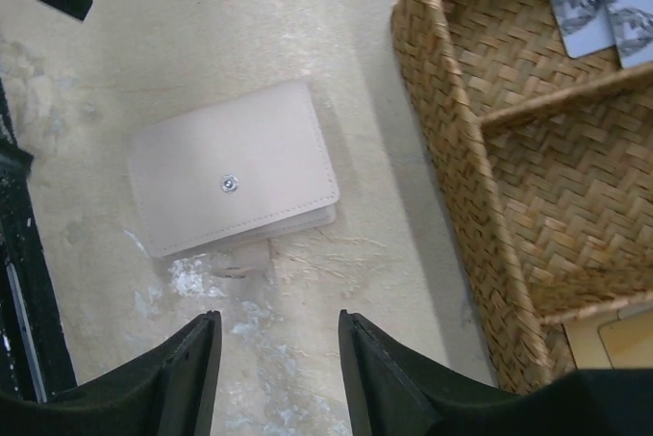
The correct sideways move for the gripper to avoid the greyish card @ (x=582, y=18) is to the left.
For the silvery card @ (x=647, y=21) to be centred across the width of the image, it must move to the left.
